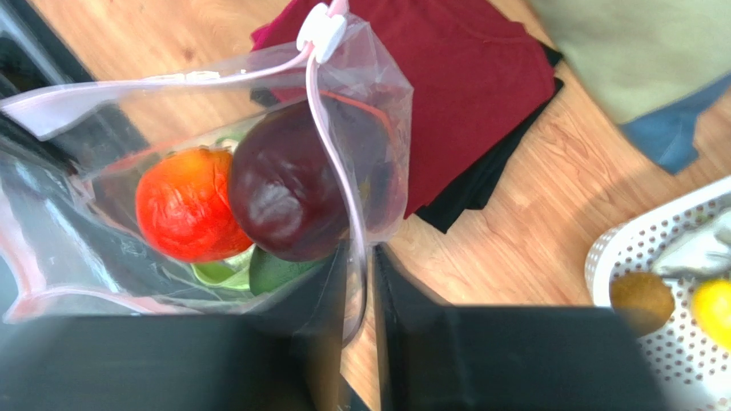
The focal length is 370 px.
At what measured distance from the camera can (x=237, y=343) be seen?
0.034 metres

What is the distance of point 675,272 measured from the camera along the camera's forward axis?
36.0cm

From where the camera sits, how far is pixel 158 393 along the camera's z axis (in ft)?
0.098

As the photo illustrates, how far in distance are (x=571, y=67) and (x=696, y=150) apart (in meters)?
0.152

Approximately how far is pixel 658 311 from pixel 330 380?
0.398 meters

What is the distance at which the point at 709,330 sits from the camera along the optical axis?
1.184 ft

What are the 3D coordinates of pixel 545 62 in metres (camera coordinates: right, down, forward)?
(0.180, -0.138, 0.356)

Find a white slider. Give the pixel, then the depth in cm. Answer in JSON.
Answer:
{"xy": [322, 25], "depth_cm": 12.2}

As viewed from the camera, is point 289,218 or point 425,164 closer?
point 289,218

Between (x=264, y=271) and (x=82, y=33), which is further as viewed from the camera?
(x=82, y=33)

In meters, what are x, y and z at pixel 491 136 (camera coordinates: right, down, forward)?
(0.134, -0.069, 0.376)

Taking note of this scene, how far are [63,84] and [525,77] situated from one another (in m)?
0.572

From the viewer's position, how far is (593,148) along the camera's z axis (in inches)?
15.54

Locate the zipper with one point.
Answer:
(330, 145)

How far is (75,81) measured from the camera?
0.482 meters

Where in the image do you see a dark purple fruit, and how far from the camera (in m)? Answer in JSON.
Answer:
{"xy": [288, 193], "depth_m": 0.155}

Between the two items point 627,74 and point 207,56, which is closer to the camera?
point 627,74

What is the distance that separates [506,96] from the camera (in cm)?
36.7

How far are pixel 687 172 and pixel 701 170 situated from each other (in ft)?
0.043

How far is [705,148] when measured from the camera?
14.93 inches
